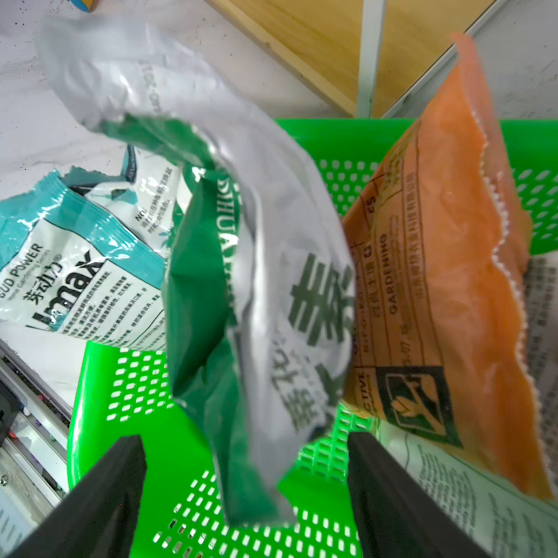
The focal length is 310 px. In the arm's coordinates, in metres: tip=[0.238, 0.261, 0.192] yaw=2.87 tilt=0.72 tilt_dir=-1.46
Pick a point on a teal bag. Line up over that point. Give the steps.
Teal bag: pixel (56, 275)
Where the gripper would land: (307, 382)
Offset right in the picture ≈ -0.101 m
Offset up in the picture ≈ 0.059 m
Picture right, in the arm's axes = (cos(yaw), sin(yaw)) = (cos(2.87), sin(2.87)) = (-0.963, 0.268)
Picture up, in the arm's axes = (-sin(yaw), cos(yaw)) = (-0.268, -0.963)
Move = offset right × picture right + offset up × picture up = -0.101 × (-0.963, 0.268) + 0.059 × (-0.268, -0.963) = (0.081, -0.084) m
Target = tip + move = (0.238, 0.261) + (0.081, -0.084) = (0.319, 0.177) m
Distance to move = √(0.081² + (-0.084)²) = 0.117 m
Lined up already (within 0.02 m)? 0.117 ≥ 0.02, so no
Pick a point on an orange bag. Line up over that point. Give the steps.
Orange bag: pixel (442, 289)
Where the gripper would land: (307, 382)
Offset right in the picture ≈ 0.063 m
Offset up in the picture ≈ 0.048 m
Picture right, in the arm's axes = (cos(yaw), sin(yaw)) = (cos(2.87), sin(2.87)) = (-0.963, 0.268)
Picture up, in the arm's axes = (-sin(yaw), cos(yaw)) = (-0.268, -0.963)
Move = offset right × picture right + offset up × picture up = 0.063 × (-0.963, 0.268) + 0.048 × (-0.268, -0.963) = (-0.074, -0.029) m
Target = tip + move = (0.238, 0.261) + (-0.074, -0.029) = (0.164, 0.232) m
Distance to move = √((-0.074)² + (-0.029)²) = 0.079 m
Lined up already (within 0.02 m)? 0.079 ≥ 0.02, so no
